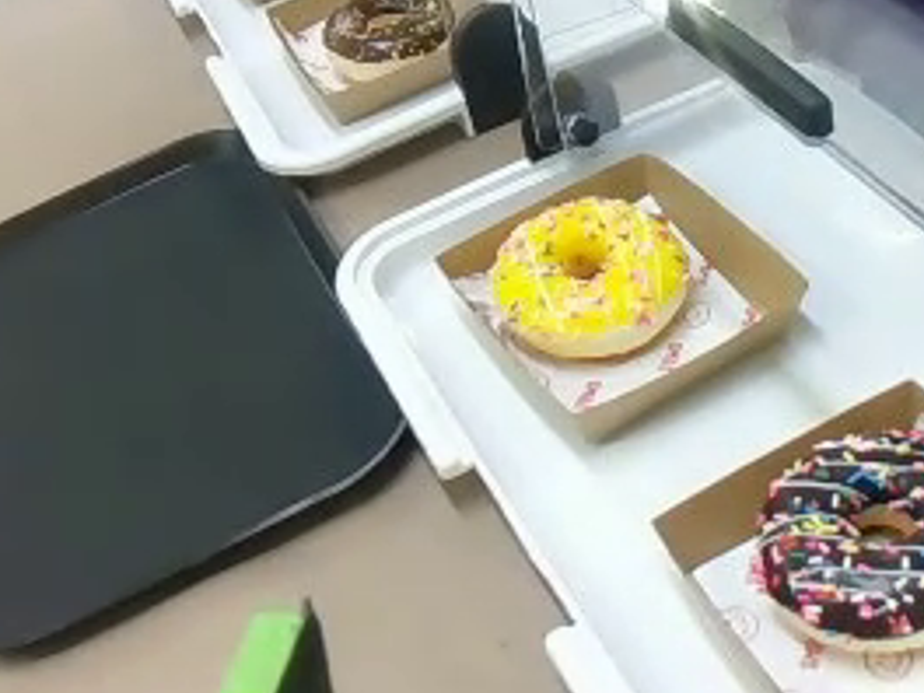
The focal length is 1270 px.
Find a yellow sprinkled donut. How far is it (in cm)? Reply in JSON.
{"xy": [593, 274], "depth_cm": 60.1}
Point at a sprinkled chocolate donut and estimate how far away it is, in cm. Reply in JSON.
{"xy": [880, 530], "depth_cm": 44.8}
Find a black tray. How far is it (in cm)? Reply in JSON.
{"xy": [141, 386], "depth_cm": 63.2}
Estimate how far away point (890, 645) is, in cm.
42.7
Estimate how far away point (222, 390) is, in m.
0.620
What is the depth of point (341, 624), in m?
0.502
